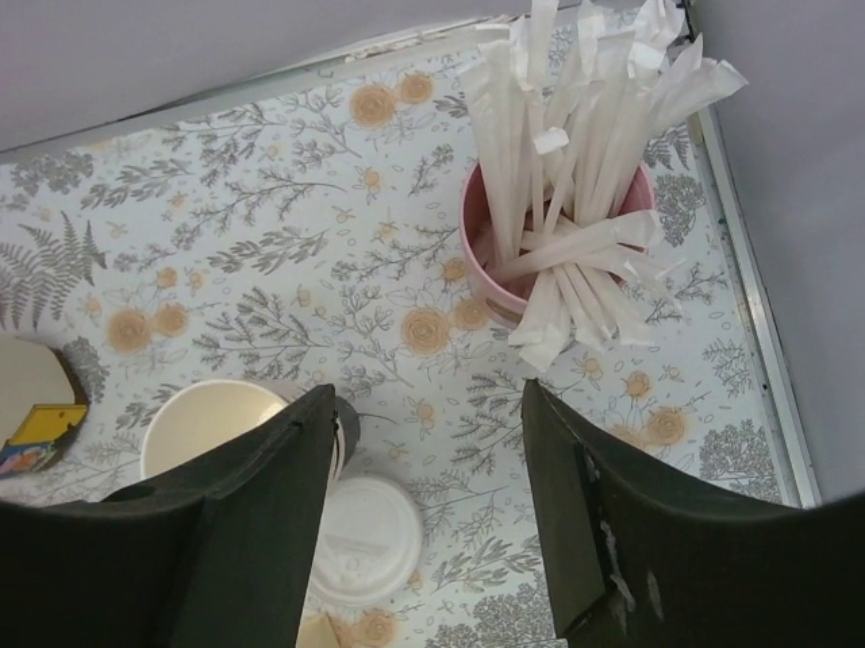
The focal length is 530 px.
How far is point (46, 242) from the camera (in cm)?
47.9
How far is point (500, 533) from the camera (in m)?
0.42
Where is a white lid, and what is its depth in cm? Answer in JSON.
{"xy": [371, 532], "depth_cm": 40.1}
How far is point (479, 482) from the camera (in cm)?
42.3
